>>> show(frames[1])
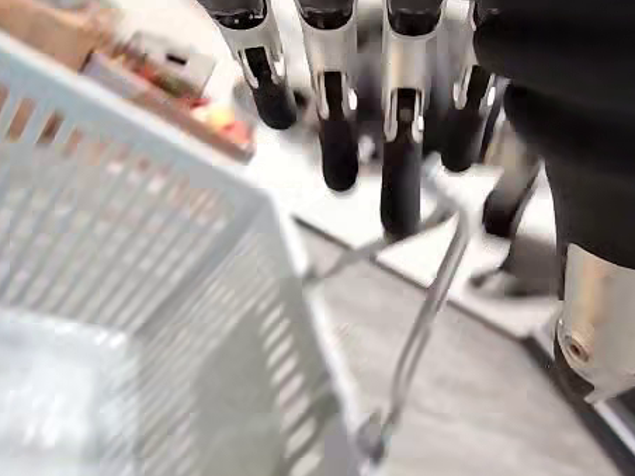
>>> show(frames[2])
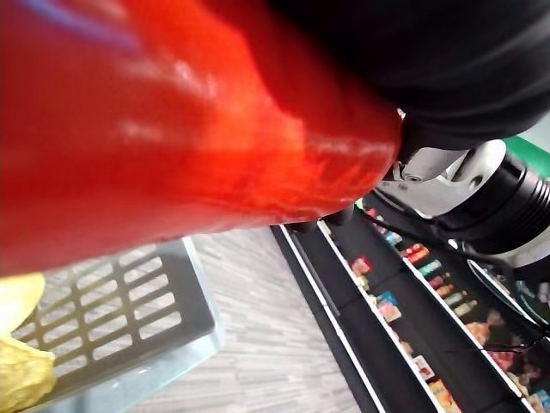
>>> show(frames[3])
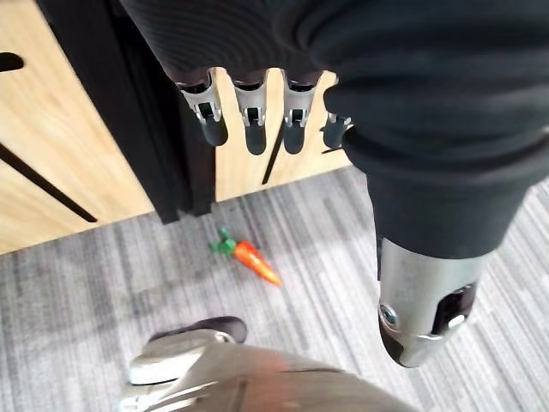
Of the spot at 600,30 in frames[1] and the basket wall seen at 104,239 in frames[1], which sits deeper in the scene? The basket wall seen at 104,239 in frames[1]
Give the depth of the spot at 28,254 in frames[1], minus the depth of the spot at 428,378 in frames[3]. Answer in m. -0.33 meters
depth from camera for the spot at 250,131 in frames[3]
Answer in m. About 0.18 meters
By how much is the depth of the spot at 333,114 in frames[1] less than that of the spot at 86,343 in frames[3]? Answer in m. 0.40 meters
